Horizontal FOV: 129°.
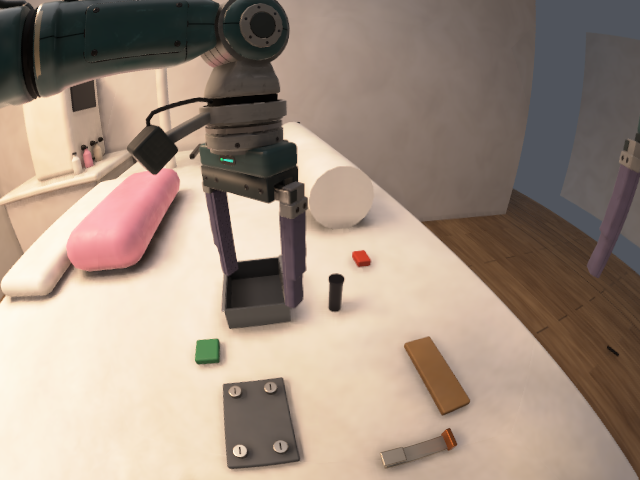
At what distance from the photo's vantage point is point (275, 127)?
0.198m

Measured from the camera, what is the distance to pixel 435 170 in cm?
232.5

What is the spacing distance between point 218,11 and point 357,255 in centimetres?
55.4

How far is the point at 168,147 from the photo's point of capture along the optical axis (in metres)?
0.153

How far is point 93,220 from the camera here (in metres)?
0.556

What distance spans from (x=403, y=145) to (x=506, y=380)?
6.819ft

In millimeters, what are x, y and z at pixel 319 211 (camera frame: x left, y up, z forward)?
(1, 74, 736)

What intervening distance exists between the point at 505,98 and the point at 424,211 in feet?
4.704

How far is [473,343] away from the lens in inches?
16.86

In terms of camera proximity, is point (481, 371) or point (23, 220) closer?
point (481, 371)

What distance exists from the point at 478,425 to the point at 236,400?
1.124 feet

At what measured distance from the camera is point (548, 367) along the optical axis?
356 mm

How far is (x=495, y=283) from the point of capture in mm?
1764

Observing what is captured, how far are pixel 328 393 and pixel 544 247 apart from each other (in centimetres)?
288.4

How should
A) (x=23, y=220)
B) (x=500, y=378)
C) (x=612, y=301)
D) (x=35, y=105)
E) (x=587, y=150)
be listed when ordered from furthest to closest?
(x=587, y=150) → (x=612, y=301) → (x=23, y=220) → (x=35, y=105) → (x=500, y=378)

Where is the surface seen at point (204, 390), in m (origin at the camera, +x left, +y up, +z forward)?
(0.169, -0.221, 0.351)

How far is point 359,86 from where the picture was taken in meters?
1.826

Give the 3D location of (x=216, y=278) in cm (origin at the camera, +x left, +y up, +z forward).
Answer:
(22.3, -8.3, 58.0)

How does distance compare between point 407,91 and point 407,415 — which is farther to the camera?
point 407,91

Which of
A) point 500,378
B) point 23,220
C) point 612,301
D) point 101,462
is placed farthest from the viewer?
point 612,301

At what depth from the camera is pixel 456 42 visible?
5.727 ft

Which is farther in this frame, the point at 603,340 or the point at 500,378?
the point at 603,340

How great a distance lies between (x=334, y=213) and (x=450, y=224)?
7.131ft
